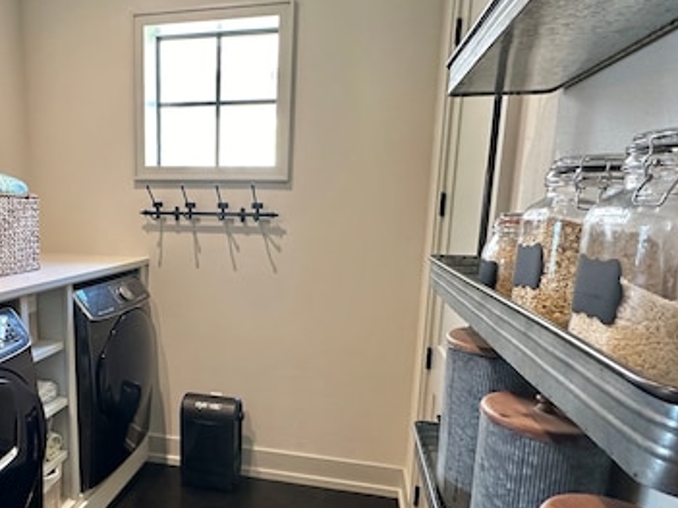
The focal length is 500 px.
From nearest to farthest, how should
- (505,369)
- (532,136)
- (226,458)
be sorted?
(505,369) < (532,136) < (226,458)

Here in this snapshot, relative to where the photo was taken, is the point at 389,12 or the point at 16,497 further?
the point at 389,12

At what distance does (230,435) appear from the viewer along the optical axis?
2295 millimetres

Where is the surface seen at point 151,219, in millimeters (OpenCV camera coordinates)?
(-968, -173, 2451)

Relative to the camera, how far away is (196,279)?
247 cm

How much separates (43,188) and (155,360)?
110 cm

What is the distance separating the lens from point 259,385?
251 cm

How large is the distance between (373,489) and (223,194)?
1.64m

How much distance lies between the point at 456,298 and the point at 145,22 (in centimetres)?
221

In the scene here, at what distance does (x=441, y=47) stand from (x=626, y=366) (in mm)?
2179

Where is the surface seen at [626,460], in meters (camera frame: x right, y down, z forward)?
(0.17, 0.13, 0.35)

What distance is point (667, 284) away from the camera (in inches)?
19.5

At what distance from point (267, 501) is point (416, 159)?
172 cm

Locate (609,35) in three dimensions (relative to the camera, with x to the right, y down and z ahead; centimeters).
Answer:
(35, -29, 82)

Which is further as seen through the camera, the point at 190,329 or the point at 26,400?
the point at 190,329

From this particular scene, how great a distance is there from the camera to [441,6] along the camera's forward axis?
2.36 metres

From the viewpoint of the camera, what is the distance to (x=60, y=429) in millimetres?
1746

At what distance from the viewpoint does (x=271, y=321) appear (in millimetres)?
2484

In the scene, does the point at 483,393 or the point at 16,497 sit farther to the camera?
the point at 16,497

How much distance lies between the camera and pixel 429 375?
2.10 m

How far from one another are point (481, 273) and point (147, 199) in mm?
1979

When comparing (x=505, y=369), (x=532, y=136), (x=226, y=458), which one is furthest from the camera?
(x=226, y=458)

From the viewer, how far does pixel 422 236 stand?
2447 mm
